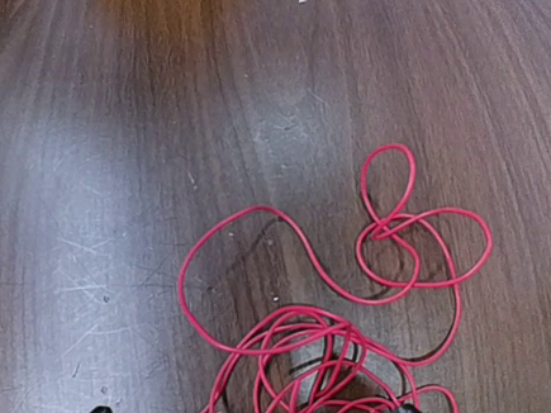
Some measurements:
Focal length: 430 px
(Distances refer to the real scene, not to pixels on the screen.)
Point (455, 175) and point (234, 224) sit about 11.0 cm from each other.
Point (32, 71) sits 23.0 cm from the camera.
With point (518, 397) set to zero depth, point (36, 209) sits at 3.5 cm.
